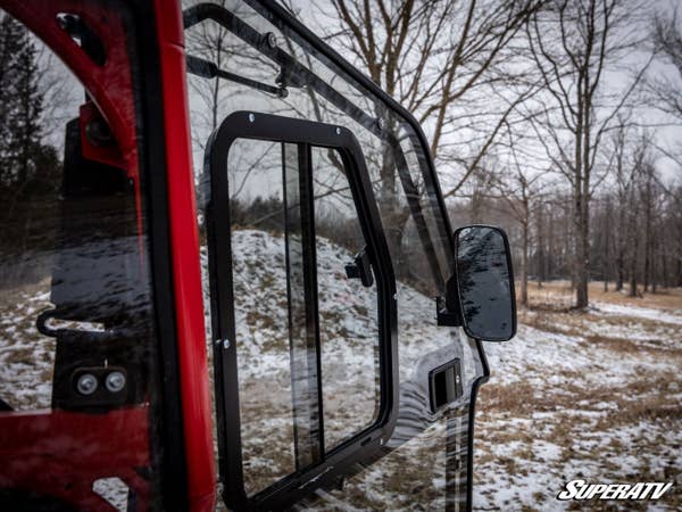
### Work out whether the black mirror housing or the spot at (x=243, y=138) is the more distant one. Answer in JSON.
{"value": "black mirror housing"}

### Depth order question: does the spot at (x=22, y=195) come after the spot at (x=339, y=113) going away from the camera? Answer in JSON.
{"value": false}

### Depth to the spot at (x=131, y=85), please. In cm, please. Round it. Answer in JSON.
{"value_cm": 87}

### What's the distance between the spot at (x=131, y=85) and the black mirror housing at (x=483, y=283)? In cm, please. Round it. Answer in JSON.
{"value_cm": 70}

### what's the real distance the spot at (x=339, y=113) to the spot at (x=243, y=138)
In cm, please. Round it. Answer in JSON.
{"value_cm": 23}

